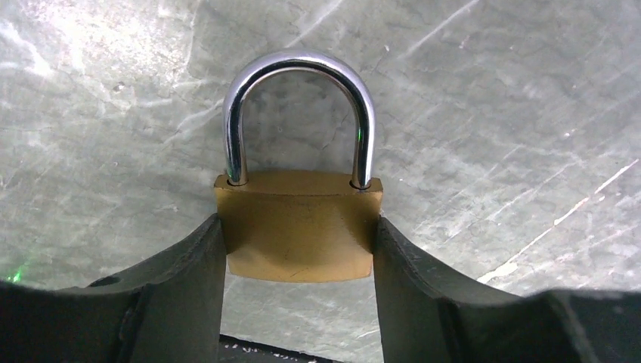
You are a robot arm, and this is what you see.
### The brass padlock width, in mm? Digits only.
55

### Find which of the brass padlock and the silver shackle lies farther from the camera.
brass padlock

